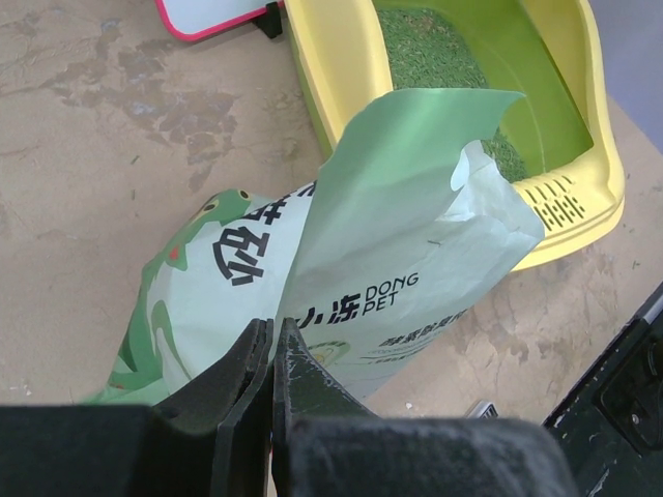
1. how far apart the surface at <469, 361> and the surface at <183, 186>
Approx. 0.312 m.
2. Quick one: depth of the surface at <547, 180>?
Approx. 0.418 m.
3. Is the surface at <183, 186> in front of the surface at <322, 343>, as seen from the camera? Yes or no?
No.
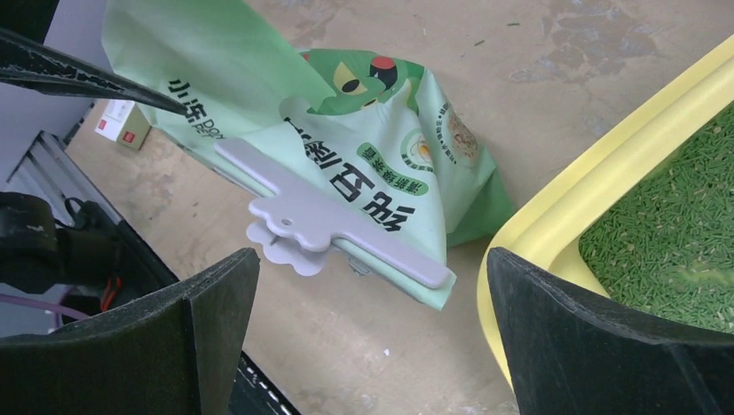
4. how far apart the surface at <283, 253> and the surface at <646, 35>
Approx. 0.346 m.
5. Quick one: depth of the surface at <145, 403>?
Approx. 0.076 m.
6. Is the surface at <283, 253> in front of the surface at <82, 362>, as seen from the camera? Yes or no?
No.
